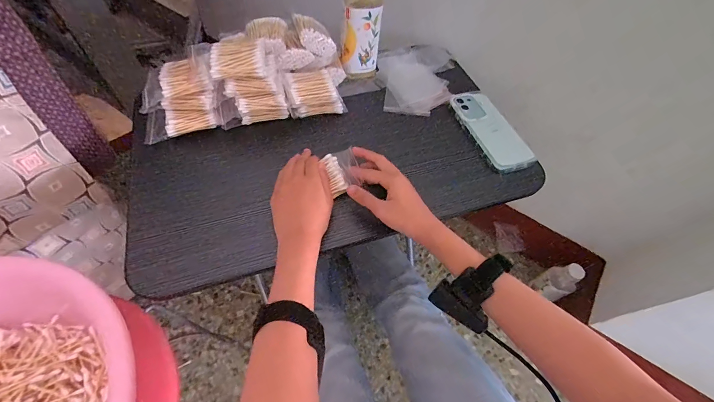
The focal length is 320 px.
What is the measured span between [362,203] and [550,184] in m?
0.540

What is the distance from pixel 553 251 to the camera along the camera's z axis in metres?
0.822

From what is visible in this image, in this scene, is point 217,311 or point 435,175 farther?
point 217,311

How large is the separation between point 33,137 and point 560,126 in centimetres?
83.6

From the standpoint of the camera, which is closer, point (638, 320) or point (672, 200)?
point (672, 200)

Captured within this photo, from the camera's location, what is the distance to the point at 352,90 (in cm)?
58.6

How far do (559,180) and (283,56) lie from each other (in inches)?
24.40

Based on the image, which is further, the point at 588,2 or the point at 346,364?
the point at 346,364

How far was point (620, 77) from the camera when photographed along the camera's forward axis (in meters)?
0.424

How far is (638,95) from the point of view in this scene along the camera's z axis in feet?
1.440

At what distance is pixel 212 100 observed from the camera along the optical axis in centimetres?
45.5

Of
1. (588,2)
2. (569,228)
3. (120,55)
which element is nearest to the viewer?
(588,2)

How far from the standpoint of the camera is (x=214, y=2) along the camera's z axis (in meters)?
1.081

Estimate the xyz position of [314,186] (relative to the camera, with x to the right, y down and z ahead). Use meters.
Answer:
(-0.054, -0.018, 0.400)

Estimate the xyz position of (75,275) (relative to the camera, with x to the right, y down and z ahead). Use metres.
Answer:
(-0.277, 0.073, 0.312)

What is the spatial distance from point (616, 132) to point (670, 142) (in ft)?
0.248

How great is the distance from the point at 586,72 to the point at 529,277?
587 millimetres

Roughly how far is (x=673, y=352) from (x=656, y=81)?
520mm

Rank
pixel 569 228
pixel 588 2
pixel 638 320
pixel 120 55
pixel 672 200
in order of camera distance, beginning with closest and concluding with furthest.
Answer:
1. pixel 588 2
2. pixel 672 200
3. pixel 638 320
4. pixel 569 228
5. pixel 120 55

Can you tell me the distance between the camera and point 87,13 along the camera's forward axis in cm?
89.0

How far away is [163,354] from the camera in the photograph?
380 millimetres

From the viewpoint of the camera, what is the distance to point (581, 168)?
2.041ft

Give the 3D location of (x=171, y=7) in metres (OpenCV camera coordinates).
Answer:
(-0.673, -0.701, 1.147)
